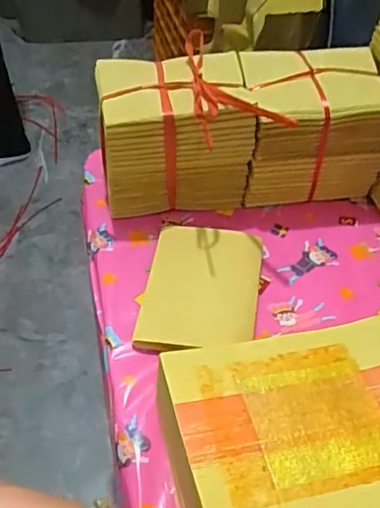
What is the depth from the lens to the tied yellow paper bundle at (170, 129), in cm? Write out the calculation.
Edge pixels: (181, 56), (181, 209)
Real span across the line of sight ≈ 18.0 cm
Span in the image = 209 − 56 = 153 px
Focal length ≈ 540 px
Distance = focal length × real span / span in the image = 540 × 18.0 / 153 = 63.5 cm
